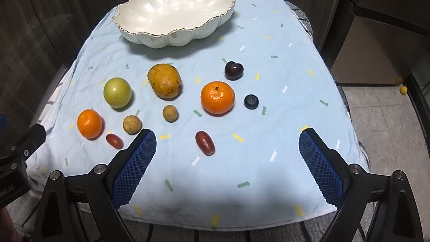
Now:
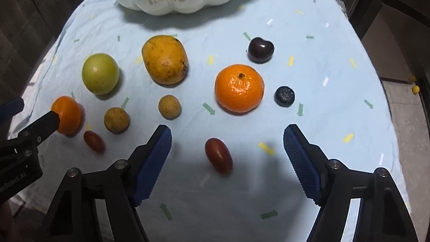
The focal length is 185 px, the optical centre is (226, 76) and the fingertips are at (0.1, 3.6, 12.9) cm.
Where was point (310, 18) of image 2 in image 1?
[276, 41]
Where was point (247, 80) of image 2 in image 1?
[221, 91]
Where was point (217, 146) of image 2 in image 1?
[203, 136]
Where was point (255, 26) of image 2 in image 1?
[231, 52]
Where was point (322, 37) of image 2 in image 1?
[285, 55]
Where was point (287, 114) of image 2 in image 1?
[253, 114]
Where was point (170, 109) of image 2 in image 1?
[170, 114]
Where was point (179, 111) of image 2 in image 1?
[177, 115]
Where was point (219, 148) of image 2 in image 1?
[205, 138]
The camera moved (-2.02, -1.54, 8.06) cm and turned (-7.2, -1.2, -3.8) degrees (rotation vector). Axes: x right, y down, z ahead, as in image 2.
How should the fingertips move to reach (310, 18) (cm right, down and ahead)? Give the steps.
Match in image 1: (276, 41)
Lens distortion: too large to triangulate
Depth ≈ 26.2 cm
Right of the camera ≈ 13.2 cm
Down from the camera ≈ -9.3 cm
Offset = (right, down, depth) − fingertips = (13.2, -9.3, 26.2) − (0.1, 3.6, 12.9) = (13.1, -12.9, 13.3) cm
Would the fingertips close on that exact spot? no
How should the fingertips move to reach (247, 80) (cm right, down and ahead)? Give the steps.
Match in image 1: (221, 91)
Lens distortion: small
Corrected for the turn = (221, 91) rotated by (7.2, 1.2, 3.8) degrees = (225, 67)
Parallax in x = 225 − 247 = -22 px
Pixels from centre = 225 − 226 = -1 px
Depth = (focal length × move right − pixels from centre × move ahead) ÷ parallax = (185 × (-2.02) − (-1) × 8.06) ÷ (-22) = (-373.7 − (-8.06)) ÷ (-22) = -365.64 ÷ (-22) = 16.6 cm
Right of the camera = (x − centre x) × depth ÷ focal length = (247 − 226) × 16.6 ÷ 185 = 1.9 cm
Down from the camera = (y − centre y) × depth ÷ focal length = (80 − 76) × 16.6 ÷ 185 = 0.4 cm
Offset = (right, down, depth) − fingertips = (1.9, 0.4, 16.6) − (0.1, 3.6, 12.9) = (1.8, -3.2, 3.7) cm
Would the fingertips close on that exact spot? no
